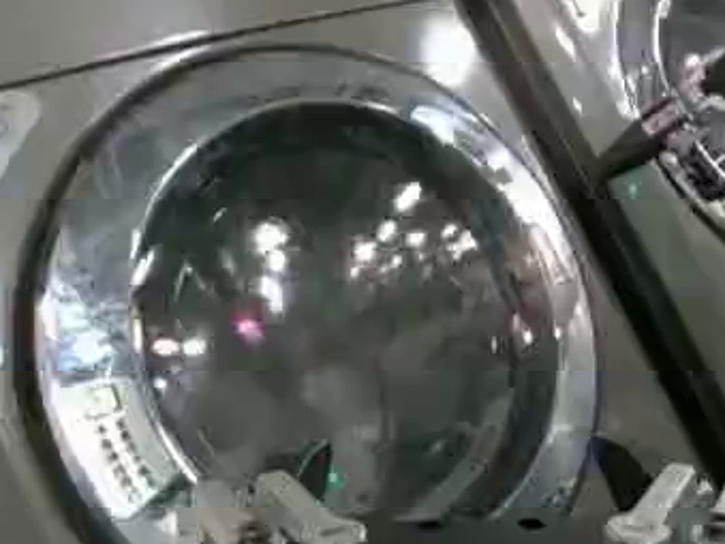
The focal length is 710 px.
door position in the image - column 319, row 300
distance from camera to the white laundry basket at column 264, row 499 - not in the image
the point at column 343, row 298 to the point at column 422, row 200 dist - 13.3 cm
